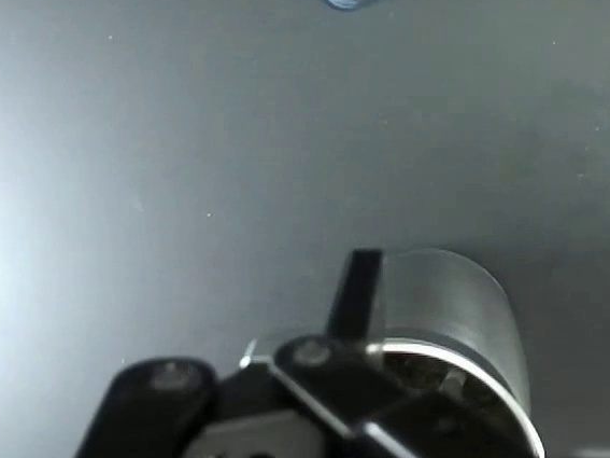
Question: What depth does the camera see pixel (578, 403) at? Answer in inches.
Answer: The depth is 17 inches.

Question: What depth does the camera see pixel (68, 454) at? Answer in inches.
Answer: The depth is 19 inches.

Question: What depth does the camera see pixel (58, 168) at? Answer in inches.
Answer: The depth is 19 inches.

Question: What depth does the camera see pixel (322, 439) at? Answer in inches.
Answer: The depth is 4 inches.

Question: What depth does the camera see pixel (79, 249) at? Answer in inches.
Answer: The depth is 19 inches.

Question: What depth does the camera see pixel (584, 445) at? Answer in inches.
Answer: The depth is 17 inches.

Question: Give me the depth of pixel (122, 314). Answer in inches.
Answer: 19 inches, roughly.

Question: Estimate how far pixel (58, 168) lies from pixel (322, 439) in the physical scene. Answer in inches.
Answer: It comes to 15 inches.

